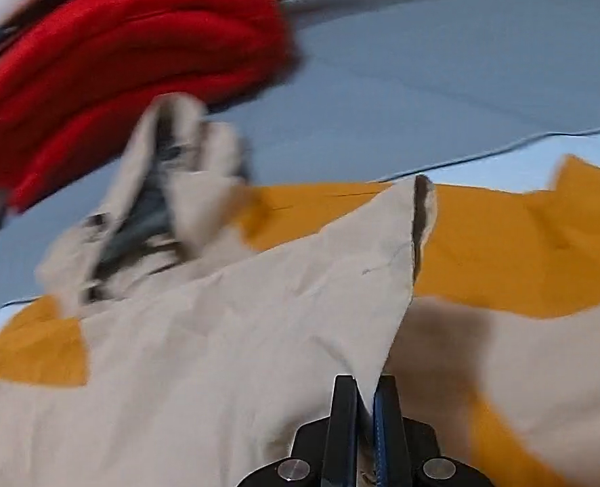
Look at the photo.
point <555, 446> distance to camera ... 173 millimeters
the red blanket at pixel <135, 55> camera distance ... 518 millimeters
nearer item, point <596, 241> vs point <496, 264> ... Point <596, 241>
